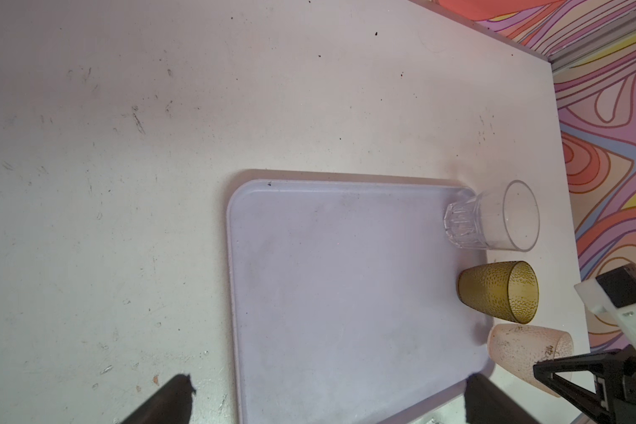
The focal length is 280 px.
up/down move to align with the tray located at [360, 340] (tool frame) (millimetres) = down by 160
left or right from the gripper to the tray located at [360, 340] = right
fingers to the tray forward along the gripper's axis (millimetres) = 173
